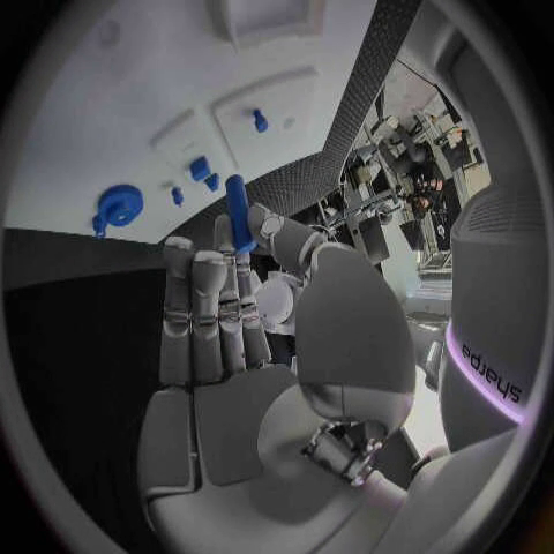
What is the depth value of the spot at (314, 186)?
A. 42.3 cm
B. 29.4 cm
A
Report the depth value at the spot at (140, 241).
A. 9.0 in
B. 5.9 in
A
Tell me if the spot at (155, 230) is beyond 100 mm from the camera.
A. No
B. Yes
B
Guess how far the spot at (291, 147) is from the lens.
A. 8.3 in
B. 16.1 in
A
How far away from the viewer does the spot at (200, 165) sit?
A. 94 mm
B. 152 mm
B
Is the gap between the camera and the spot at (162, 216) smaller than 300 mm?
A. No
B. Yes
B
